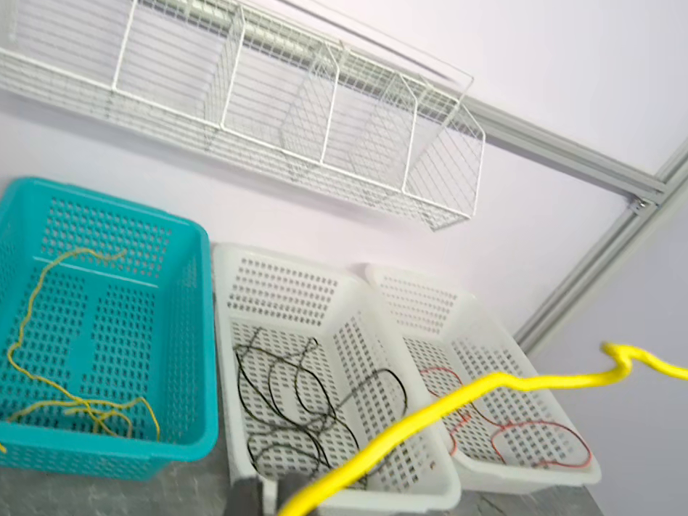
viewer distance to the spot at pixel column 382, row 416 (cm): 67.3
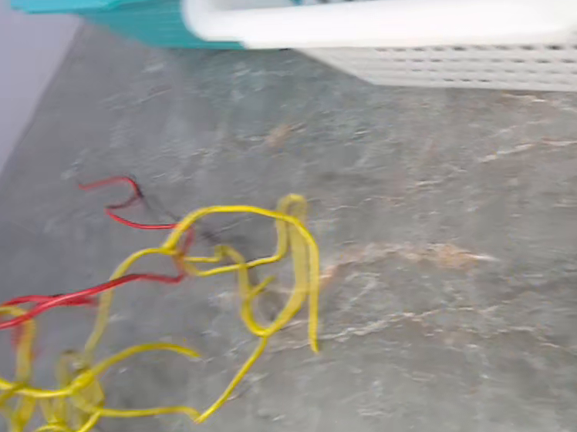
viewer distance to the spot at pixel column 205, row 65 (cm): 46.5
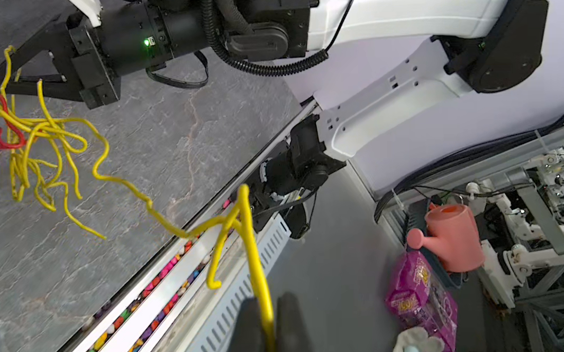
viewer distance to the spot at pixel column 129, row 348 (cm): 38.2
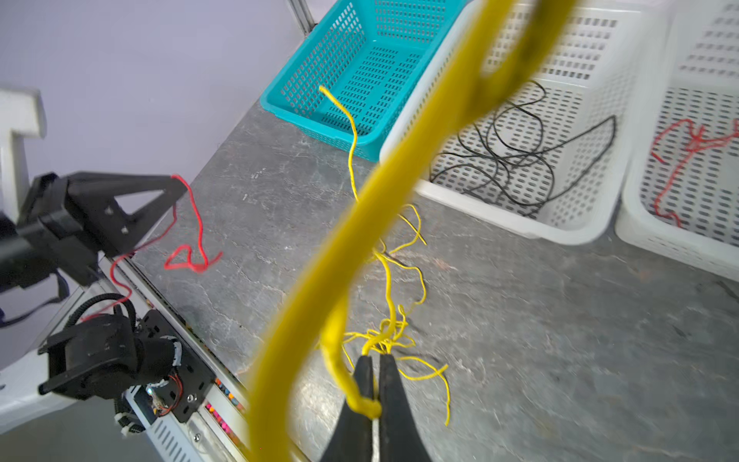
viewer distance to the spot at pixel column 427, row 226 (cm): 41.3
